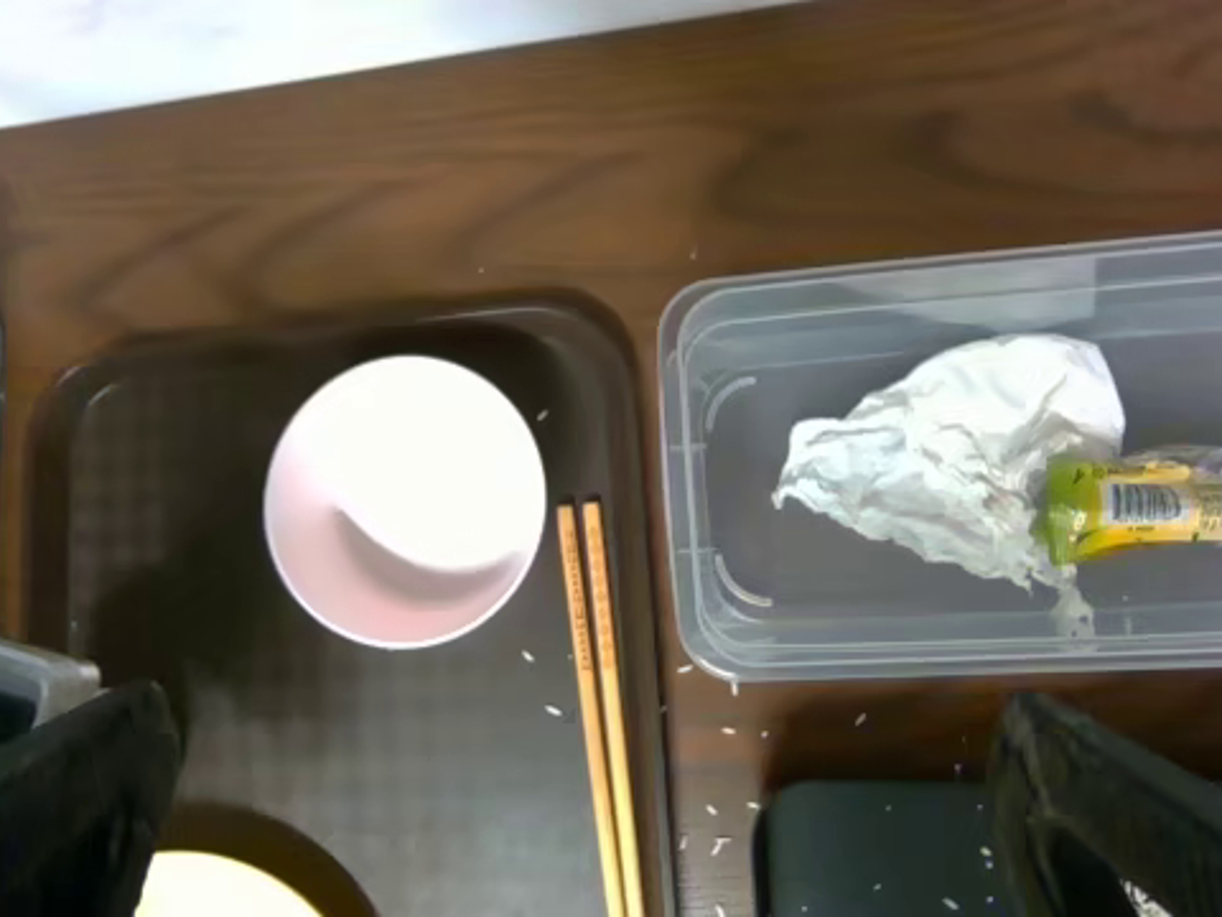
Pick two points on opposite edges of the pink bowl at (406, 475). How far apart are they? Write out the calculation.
Physical span ≈ 12.0 cm
Edges: (406, 357), (406, 648)
Span in pixels = 648 - 357 = 291 px
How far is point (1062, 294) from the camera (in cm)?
34.5
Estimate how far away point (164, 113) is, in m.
0.437
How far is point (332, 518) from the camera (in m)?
0.371
